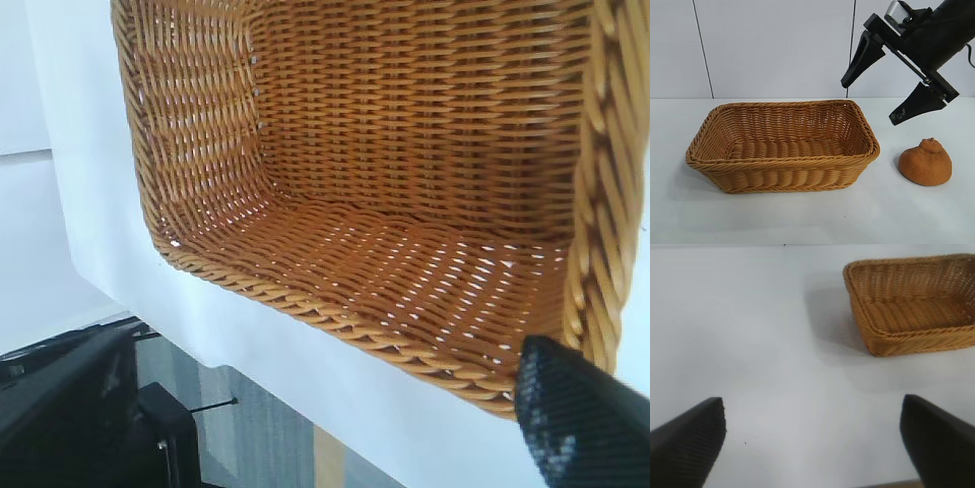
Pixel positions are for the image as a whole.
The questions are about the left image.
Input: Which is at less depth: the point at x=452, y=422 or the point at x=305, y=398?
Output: Pretty sure it's the point at x=452, y=422.
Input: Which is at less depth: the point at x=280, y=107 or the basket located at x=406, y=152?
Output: Pretty sure it's the basket located at x=406, y=152.
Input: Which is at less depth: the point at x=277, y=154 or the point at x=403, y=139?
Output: Pretty sure it's the point at x=403, y=139.
